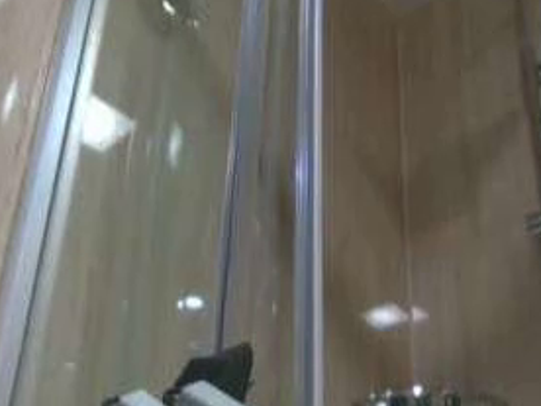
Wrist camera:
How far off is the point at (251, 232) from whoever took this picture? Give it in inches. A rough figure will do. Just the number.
21
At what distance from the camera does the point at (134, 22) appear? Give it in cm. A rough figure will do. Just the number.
90
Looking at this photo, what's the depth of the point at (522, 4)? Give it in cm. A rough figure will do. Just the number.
134
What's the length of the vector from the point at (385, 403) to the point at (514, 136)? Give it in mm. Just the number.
491
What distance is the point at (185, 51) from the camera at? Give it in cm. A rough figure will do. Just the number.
79
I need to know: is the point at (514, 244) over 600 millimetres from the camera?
yes
